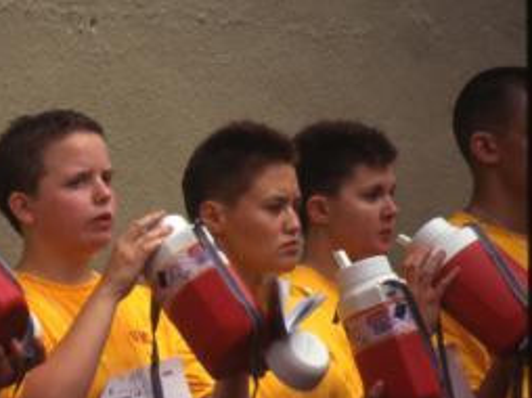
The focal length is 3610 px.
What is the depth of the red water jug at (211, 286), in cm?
640.2
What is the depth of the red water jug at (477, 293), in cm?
703.1
